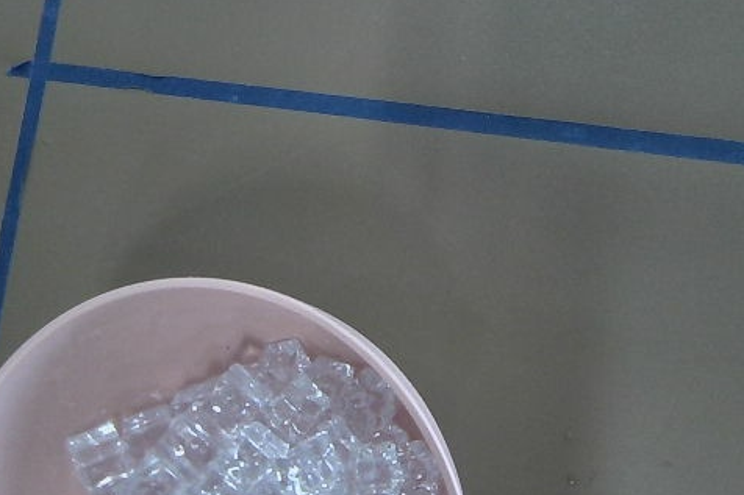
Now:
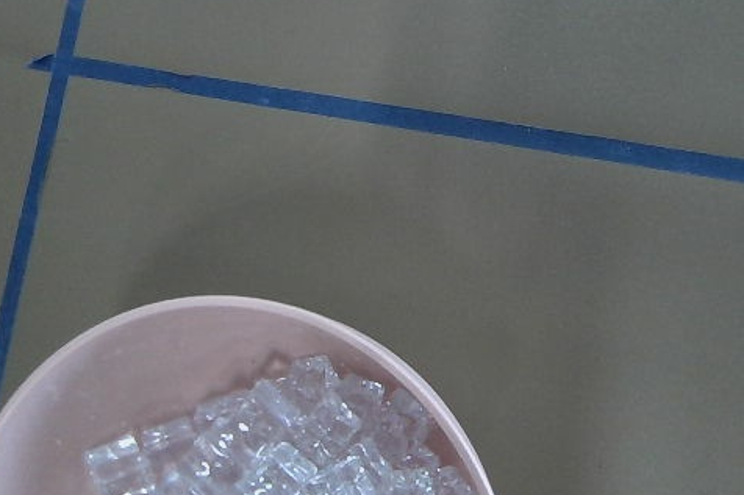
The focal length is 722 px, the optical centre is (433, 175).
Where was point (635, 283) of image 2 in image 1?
[594, 259]
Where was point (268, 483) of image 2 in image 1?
[241, 461]
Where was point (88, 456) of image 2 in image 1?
[69, 443]
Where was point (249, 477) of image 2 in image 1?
[223, 455]
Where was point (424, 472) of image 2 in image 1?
[391, 445]
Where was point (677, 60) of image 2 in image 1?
[627, 43]
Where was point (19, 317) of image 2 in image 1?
[4, 316]
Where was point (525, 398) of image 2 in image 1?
[492, 375]
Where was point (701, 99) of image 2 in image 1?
[651, 80]
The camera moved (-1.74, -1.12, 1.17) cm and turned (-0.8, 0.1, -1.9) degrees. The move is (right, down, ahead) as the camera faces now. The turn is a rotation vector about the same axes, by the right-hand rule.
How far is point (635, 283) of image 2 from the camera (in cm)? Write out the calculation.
In image 1: (594, 259)
Lens distortion: small
Corrected for the turn = (594, 259) rotated by (0.8, -0.1, 1.9) degrees = (590, 254)
Disparity in x = 590 - 635 = -45 px
Pixels from centre = 590 - 433 = 157 px
Depth = (focal length * move right - pixels from centre * move ahead) / disparity = (722 * (-1.74) - 157 * 1.17) / (-45) = (-1256.28 - 183.69) / (-45) = -1439.97 / (-45) = 32.0 cm
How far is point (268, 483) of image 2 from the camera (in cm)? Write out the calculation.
In image 1: (241, 461)
Lens distortion: small
Corrected for the turn = (241, 461) rotated by (0.8, -0.1, 1.9) degrees = (232, 443)
Disparity in y = 443 - 483 = -40 px
Pixels from centre = 443 - 175 = 268 px
Depth = (focal length * move down - pixels from centre * move ahead) / disparity = (722 * (-1.12) - 268 * 1.17) / (-40) = (-808.64 - 313.56) / (-40) = -1122.2 / (-40) = 28.1 cm
